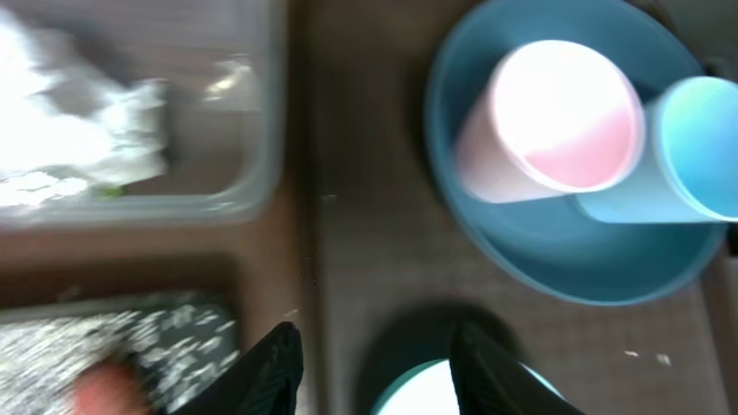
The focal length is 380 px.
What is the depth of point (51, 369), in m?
0.20
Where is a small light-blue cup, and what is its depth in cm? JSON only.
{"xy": [680, 188], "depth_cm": 17.9}
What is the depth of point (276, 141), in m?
0.24
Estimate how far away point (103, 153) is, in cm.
17.4
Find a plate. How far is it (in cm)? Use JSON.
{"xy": [603, 264], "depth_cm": 24.6}
